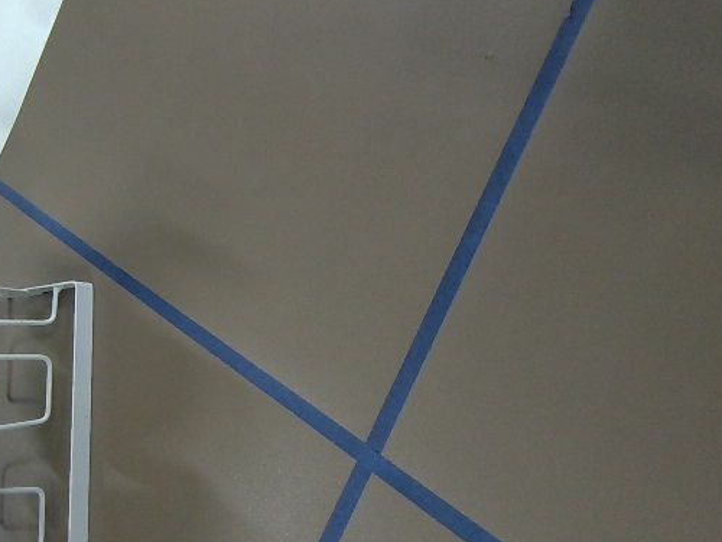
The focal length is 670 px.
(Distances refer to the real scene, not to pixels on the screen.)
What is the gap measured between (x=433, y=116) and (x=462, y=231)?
6.3 centimetres

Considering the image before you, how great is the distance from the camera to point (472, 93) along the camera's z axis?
1.096ft

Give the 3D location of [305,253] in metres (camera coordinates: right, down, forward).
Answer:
(-0.031, -0.010, 0.374)

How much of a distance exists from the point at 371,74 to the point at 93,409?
0.925 feet

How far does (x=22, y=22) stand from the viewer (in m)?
0.72

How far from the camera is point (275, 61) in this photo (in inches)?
15.80

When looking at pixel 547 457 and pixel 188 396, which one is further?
pixel 188 396

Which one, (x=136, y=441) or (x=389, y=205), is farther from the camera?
(x=136, y=441)

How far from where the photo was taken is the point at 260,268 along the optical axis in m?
0.39

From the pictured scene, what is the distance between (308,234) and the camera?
14.73 inches

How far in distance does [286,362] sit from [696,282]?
20.7 cm

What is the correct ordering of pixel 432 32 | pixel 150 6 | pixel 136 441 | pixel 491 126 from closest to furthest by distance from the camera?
pixel 491 126, pixel 432 32, pixel 136 441, pixel 150 6

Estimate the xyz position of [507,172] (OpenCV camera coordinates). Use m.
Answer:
(0.070, -0.047, 0.321)

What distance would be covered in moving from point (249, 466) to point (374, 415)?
0.09 metres

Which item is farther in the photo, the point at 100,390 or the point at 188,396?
the point at 100,390

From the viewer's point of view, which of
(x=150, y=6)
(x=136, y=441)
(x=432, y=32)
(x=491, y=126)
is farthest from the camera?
(x=150, y=6)

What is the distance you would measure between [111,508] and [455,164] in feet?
0.99

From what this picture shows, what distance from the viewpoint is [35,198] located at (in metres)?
0.50

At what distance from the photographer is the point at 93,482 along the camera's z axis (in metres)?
0.44

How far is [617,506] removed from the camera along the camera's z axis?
28.1 centimetres

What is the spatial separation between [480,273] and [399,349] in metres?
0.06

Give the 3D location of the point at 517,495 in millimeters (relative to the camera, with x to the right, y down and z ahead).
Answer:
(69, 99, 302)

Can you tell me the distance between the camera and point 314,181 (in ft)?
1.24
